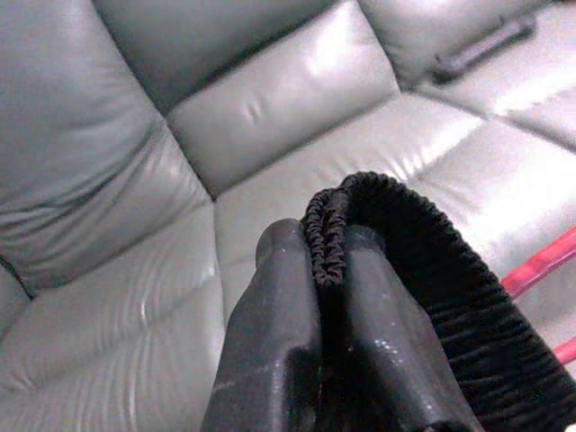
Query: Give me the range from the camera to the spot at (x=72, y=277). [inches]
Result: 30.3 inches
Query: Give me the range from the camera to the spot at (x=211, y=222). [inches]
Result: 28.7 inches
Query: Give me the range from the camera to the spot at (x=512, y=332). [inches]
Result: 3.9 inches
Query: Give me the range from the camera to the spot at (x=156, y=146). [inches]
Result: 31.4 inches
Query: Give me the range from the camera to the spot at (x=356, y=250). [inches]
Result: 2.8 inches
Query: Give me the range from the camera to the spot at (x=261, y=174). [inches]
Result: 30.7 inches
Query: What's the distance to the spot at (x=333, y=263) from the camera position (inches)?
Result: 2.6 inches
